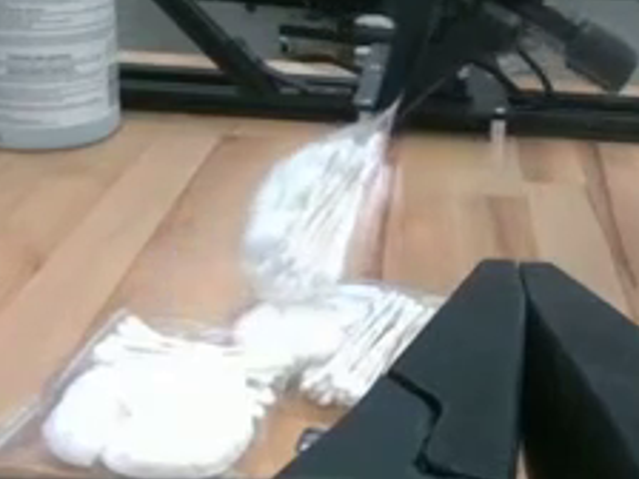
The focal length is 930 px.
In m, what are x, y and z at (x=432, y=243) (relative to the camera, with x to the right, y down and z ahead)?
(0.068, 0.002, 0.541)

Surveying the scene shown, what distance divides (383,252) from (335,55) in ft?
1.166

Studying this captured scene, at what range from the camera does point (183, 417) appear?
0.369 m

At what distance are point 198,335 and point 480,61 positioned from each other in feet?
0.635

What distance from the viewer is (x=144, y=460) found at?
0.353m

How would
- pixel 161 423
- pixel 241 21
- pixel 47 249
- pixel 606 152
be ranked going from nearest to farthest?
pixel 161 423 < pixel 47 249 < pixel 606 152 < pixel 241 21

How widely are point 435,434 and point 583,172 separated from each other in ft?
1.988

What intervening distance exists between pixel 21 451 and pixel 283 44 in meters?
0.551

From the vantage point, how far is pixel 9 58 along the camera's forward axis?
2.106ft

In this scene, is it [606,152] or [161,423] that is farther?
[606,152]

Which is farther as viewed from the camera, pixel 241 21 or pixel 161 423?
pixel 241 21

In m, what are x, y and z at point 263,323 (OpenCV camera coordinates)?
(-0.024, 0.038, 0.447)

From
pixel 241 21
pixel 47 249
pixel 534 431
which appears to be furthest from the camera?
pixel 241 21

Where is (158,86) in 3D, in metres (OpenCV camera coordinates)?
(-0.126, -0.123, 0.742)

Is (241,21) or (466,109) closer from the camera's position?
(466,109)

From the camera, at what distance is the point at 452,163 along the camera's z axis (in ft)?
2.159

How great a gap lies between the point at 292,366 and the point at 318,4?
76.4 centimetres

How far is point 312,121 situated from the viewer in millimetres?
732

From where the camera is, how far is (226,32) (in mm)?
733

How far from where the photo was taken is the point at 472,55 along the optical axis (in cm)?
45.7

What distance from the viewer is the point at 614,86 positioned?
458 millimetres

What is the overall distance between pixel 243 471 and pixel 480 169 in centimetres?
34.3

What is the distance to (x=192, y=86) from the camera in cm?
74.2
